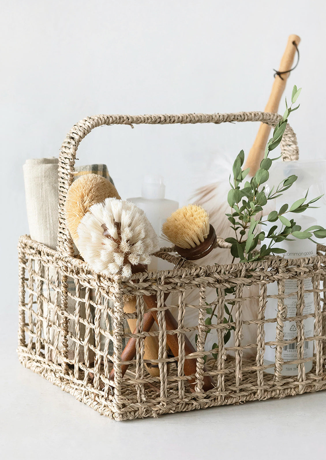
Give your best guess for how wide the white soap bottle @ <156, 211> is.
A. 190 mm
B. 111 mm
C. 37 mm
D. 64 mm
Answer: D
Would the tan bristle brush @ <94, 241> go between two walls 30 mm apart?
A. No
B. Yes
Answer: A
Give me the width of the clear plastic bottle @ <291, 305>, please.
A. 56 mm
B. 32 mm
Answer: A
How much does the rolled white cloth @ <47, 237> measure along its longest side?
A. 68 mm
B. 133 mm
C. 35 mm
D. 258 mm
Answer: D
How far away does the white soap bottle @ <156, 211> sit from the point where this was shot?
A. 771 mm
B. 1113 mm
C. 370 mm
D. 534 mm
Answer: B
